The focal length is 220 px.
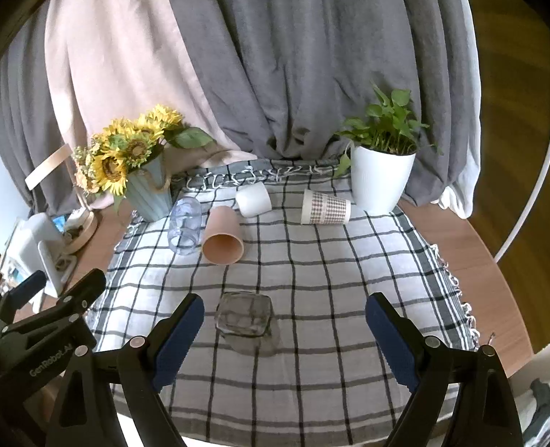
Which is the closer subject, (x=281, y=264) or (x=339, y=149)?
(x=281, y=264)

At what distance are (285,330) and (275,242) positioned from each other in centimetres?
17.3

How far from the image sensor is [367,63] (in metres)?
0.359

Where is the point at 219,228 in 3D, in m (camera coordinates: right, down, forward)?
(-0.089, 0.008, 0.351)

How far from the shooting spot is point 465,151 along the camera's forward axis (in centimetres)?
33.9

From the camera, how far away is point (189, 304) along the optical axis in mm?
94

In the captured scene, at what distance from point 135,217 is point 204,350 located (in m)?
0.409

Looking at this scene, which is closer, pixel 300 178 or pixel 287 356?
pixel 287 356

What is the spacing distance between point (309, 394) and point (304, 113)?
51.3 centimetres

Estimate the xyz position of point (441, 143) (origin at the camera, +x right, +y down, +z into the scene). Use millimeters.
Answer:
(348, -171, 350)

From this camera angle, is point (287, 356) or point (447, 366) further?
point (287, 356)

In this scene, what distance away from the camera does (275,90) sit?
448 millimetres

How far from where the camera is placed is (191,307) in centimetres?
9.4

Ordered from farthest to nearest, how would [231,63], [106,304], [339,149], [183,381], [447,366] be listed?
[339,149] > [231,63] > [106,304] > [183,381] > [447,366]

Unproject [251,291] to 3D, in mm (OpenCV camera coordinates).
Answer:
(-38, 105, 333)

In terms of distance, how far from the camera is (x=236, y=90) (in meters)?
0.434

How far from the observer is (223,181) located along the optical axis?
57.2 cm

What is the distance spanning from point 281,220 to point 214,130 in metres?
0.309

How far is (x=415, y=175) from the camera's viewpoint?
0.452m

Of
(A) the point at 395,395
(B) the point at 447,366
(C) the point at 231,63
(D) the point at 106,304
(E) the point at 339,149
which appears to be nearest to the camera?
(B) the point at 447,366

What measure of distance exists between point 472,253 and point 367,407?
378 millimetres

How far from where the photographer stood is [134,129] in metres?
0.352

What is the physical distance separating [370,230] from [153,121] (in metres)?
0.495
